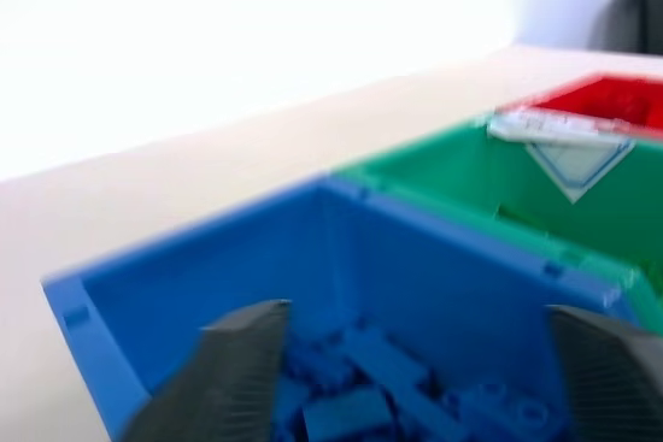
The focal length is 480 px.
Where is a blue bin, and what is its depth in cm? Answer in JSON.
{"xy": [357, 257], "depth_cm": 22.5}
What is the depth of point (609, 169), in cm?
25.9
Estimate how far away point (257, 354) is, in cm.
8.2
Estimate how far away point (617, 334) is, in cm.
7.6
